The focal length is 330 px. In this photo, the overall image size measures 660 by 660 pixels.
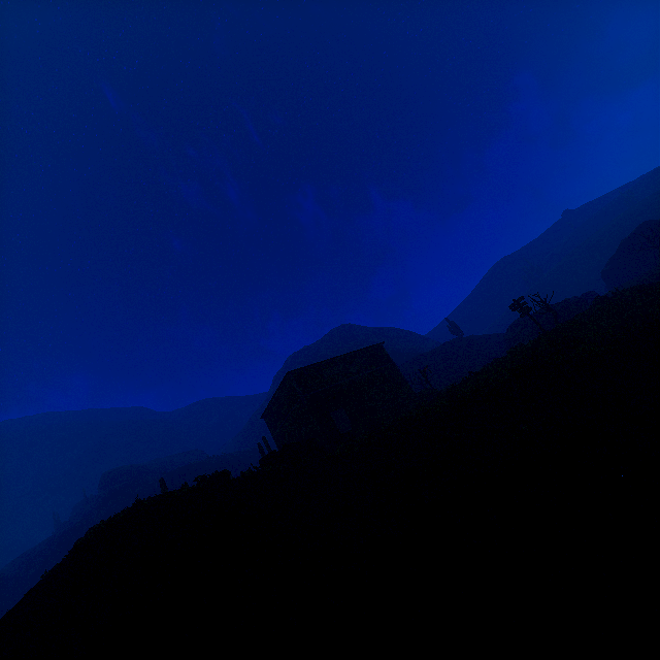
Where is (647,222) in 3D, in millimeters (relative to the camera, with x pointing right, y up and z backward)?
(39579, 13450, -41188)

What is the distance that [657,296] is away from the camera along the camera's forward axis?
18.0 m

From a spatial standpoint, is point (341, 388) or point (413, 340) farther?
point (413, 340)

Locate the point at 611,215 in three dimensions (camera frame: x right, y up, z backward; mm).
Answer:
(63335, 25915, -74375)

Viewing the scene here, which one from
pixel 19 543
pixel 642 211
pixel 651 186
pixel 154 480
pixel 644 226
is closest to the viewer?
pixel 644 226

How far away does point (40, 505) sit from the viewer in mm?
66500

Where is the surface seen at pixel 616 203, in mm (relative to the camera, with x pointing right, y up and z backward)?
(64985, 28687, -74938)

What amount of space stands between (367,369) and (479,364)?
21.6m

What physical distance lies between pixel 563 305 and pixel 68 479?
9801cm

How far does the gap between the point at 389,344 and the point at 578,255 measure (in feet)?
130

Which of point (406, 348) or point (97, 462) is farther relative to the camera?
point (97, 462)

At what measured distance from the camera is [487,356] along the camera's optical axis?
144ft

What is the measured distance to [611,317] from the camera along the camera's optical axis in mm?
17219

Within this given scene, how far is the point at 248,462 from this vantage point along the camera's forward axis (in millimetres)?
50812

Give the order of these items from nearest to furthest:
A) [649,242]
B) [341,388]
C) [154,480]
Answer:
[341,388] → [649,242] → [154,480]

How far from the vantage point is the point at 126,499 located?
4584 cm

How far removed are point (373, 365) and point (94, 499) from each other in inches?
2243

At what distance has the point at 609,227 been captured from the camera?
5969 cm

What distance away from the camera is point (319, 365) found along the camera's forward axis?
26422mm

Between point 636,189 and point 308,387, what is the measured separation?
92275 millimetres

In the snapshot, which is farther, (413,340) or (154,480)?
(413,340)

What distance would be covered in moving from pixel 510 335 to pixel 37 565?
2554 inches

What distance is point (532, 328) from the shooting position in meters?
36.3
